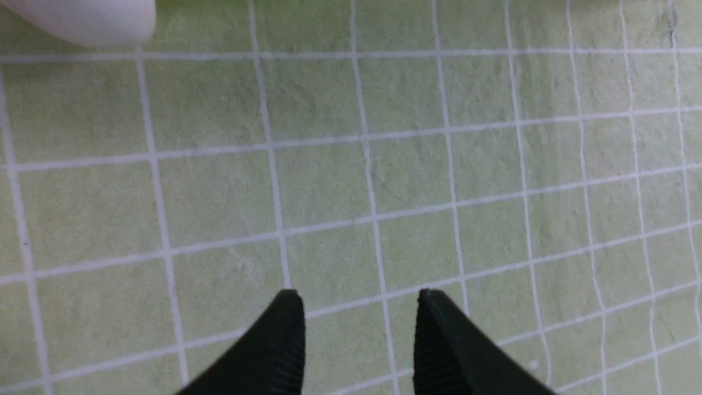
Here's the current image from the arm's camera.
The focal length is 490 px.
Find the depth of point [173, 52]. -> Point [173, 52] sits about 20.7 centimeters away.
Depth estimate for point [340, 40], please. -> The camera is 23.8 centimeters from point [340, 40].
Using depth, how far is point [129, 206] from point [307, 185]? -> Just about 7.6 centimeters.
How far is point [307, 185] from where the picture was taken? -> I'd say 23.0 centimeters.
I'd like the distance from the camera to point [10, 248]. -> Around 18.3 centimeters.
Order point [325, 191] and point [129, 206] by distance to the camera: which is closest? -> Point [129, 206], it seems.
